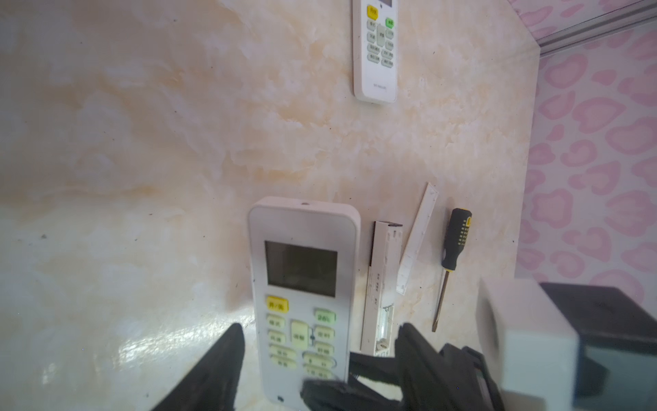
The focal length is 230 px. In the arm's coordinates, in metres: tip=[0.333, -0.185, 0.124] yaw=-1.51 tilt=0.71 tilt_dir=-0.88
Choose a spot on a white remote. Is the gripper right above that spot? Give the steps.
White remote: pixel (368, 27)
Going straight down, the gripper lands at: (284, 307)
Offset right in the image ≈ 0.123 m
Offset up in the image ≈ 0.204 m
Image right, in the arm's axes = (cos(yaw), sin(yaw)) = (cos(-1.51), sin(-1.51)) = (0.061, -0.998)
Image up, in the arm's axes = (-sin(yaw), cos(yaw)) = (0.998, 0.061)
Move = offset right · image right + offset up · image up = 0.123 · (0.061, -0.998) + 0.204 · (0.998, 0.061) = (0.211, -0.110) m
New position = tip + move = (0.333, -0.185) + (0.211, -0.110) = (0.544, -0.295) m
Length of the move = √(0.211² + (-0.110)²) = 0.238 m
Lined up (within 0.02 m)? 0.238 ≥ 0.02, so no
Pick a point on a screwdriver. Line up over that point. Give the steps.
Screwdriver: pixel (462, 216)
Going straight down, the gripper lands at: (284, 307)
Offset right in the image ≈ 0.327 m
Offset up in the image ≈ 0.017 m
Image right, in the arm's axes = (cos(yaw), sin(yaw)) = (cos(-1.51), sin(-1.51)) = (0.061, -0.998)
Image up, in the arm's axes = (-sin(yaw), cos(yaw)) = (0.998, 0.061)
Move = offset right · image right + offset up · image up = 0.327 · (0.061, -0.998) + 0.017 · (0.998, 0.061) = (0.037, -0.325) m
New position = tip + move = (0.333, -0.185) + (0.037, -0.325) = (0.370, -0.510) m
Length of the move = √(0.037² + (-0.325)²) = 0.327 m
Lined up before the move (within 0.02 m)? 0.327 ≥ 0.02, so no
